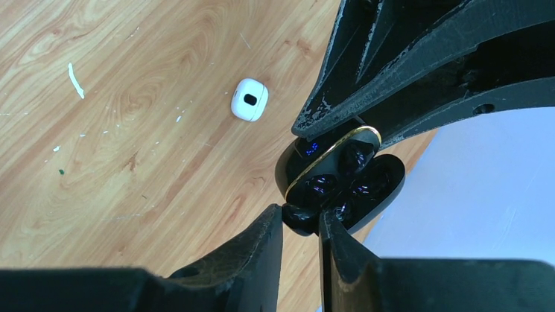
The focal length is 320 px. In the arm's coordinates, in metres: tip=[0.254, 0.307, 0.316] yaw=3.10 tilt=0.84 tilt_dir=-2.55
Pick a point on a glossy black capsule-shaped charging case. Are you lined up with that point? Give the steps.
Glossy black capsule-shaped charging case: pixel (334, 178)
Spot straight below the gripper: (299, 215)
Offset right in the picture ≈ 0.016 m
Offset up in the picture ≈ 0.016 m
Picture right, in the arm's axes = (cos(yaw), sin(yaw)) = (cos(3.10), sin(3.10)) = (-0.999, 0.042)
Picture up, in the arm's axes = (-sin(yaw), cos(yaw)) = (-0.042, -0.999)
Move = offset right · picture right + offset up · picture up = 0.016 · (-0.999, 0.042) + 0.016 · (-0.042, -0.999) = (-0.017, -0.015) m
New position = tip + move = (0.254, 0.307) + (-0.017, -0.015) = (0.237, 0.292) m
Length of the move = √((-0.017)² + (-0.015)²) = 0.023 m
Lined up (within 0.02 m)? 0.023 ≥ 0.02, so no
